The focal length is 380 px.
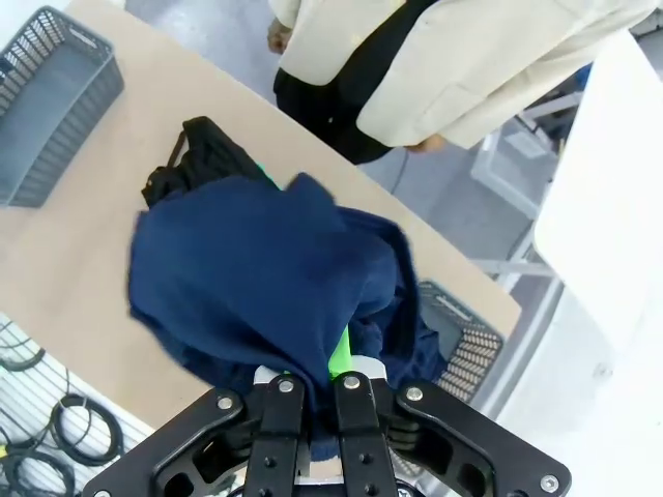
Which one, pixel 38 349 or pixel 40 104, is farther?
pixel 38 349

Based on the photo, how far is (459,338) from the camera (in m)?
0.727

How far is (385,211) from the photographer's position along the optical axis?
688 millimetres

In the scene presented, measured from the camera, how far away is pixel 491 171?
5.597 feet

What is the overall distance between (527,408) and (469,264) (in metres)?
1.351

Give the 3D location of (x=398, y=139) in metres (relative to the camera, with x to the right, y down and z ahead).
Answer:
(0.143, -0.256, 0.784)

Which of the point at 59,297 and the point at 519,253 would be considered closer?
the point at 59,297

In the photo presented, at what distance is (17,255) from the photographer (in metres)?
0.513

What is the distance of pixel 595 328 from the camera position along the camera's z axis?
5.063 feet

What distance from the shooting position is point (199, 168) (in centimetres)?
51.2

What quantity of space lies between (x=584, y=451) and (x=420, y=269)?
4.203 feet

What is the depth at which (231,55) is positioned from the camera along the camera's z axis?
1.452 m

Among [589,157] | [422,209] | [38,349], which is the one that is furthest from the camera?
[422,209]

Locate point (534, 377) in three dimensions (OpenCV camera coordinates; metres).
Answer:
(1.053, 0.621, 1.724)

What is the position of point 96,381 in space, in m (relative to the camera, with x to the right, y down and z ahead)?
(-0.414, 0.217, 0.556)

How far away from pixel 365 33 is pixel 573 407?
5.589 feet

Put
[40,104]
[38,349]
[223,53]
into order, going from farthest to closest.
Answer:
[223,53] → [38,349] → [40,104]

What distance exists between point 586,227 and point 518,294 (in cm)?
109.9

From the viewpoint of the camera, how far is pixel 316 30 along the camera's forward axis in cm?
59.3

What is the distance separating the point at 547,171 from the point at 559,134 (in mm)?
238

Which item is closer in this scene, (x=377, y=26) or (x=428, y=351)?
(x=377, y=26)

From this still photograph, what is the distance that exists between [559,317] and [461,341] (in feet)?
4.844

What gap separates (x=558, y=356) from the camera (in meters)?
1.655
